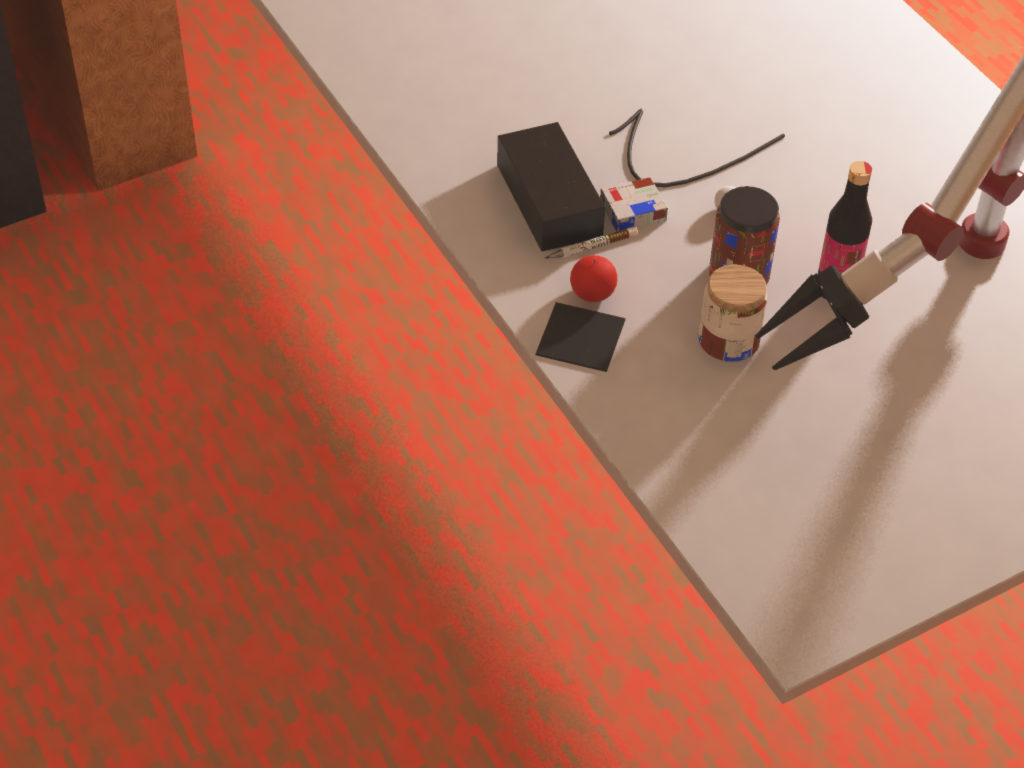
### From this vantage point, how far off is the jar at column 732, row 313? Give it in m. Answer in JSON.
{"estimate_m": 2.64}

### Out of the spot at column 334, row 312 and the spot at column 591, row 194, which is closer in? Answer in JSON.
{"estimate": "spot at column 591, row 194"}

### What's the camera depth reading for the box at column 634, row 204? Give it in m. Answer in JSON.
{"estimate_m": 2.87}

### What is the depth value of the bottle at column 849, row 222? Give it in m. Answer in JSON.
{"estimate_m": 2.68}

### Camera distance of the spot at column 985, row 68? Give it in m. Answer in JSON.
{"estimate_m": 4.46}

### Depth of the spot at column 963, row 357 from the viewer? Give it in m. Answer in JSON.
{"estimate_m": 2.73}

